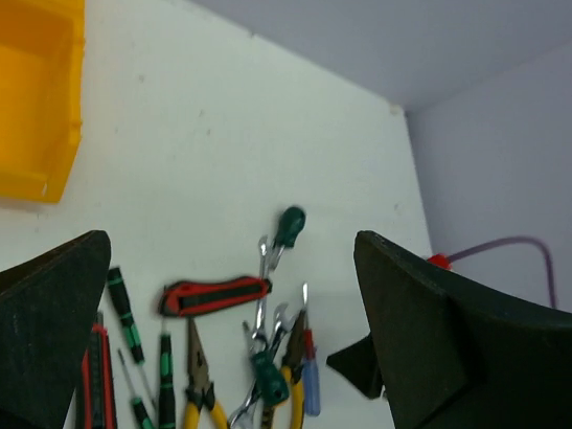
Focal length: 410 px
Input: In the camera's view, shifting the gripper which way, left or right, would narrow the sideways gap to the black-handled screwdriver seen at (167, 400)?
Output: Left
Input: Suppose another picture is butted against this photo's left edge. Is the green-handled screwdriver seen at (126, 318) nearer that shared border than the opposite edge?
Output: Yes
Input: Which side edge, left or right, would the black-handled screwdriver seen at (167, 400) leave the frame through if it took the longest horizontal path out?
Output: Right
